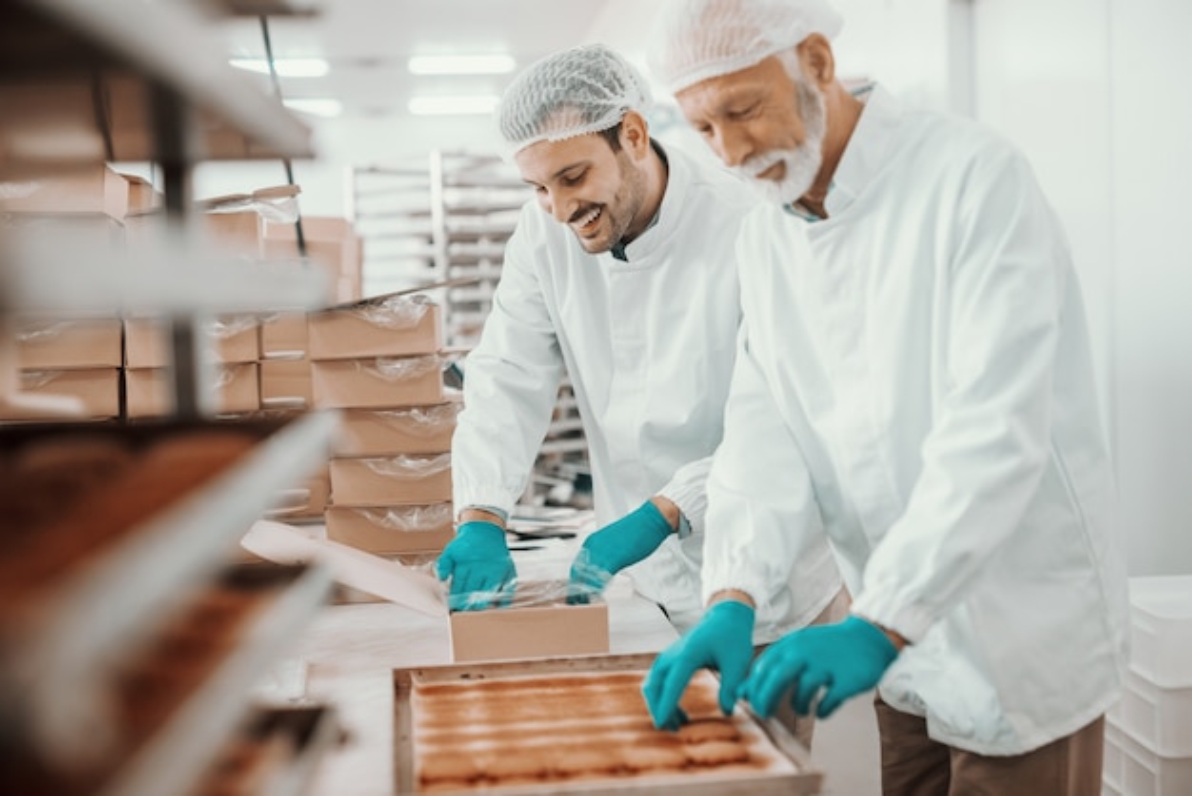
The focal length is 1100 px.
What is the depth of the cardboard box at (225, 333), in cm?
286.6
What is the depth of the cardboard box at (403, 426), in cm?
259.2
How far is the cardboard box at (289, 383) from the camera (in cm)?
310.2
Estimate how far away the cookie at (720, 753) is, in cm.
118.1
